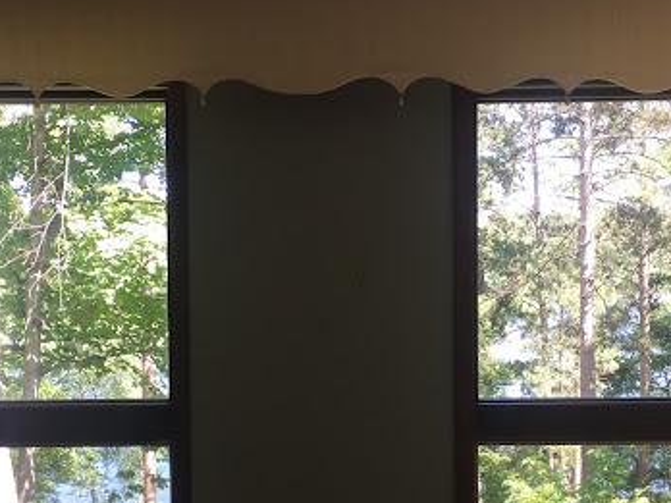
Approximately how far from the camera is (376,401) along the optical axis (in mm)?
2809

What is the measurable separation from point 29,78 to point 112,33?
310 mm

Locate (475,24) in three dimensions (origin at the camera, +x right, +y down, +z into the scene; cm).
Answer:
(46, -74, 271)

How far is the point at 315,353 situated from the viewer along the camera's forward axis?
282 centimetres

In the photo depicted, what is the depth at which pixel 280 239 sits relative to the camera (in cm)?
283

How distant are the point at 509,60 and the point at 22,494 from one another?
2293mm

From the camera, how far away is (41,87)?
2.68m

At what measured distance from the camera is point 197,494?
9.11 feet

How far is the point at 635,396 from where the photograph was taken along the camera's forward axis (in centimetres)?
288

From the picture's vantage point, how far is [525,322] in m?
2.88

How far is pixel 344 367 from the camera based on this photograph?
2.82m

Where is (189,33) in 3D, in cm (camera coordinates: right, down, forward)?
(-48, -71, 269)

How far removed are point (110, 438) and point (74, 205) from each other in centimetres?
85

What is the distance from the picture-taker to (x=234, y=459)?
9.13 feet

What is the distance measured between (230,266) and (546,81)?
1.29 meters

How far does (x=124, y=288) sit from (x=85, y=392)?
16.0 inches

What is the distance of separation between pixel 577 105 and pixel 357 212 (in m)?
0.88

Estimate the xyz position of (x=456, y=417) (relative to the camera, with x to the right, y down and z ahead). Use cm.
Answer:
(43, 59, 281)
